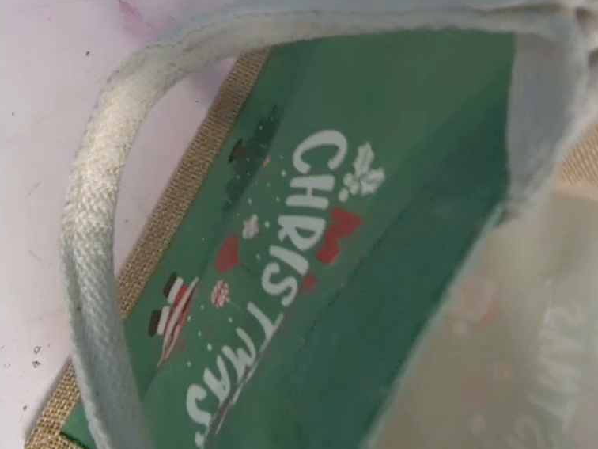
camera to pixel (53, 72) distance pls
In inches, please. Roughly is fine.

~10 in

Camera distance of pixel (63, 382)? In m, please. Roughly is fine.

~0.27 m

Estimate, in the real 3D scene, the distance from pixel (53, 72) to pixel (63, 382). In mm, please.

~136 mm

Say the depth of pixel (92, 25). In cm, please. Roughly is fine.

~24 cm

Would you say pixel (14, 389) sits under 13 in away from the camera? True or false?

true

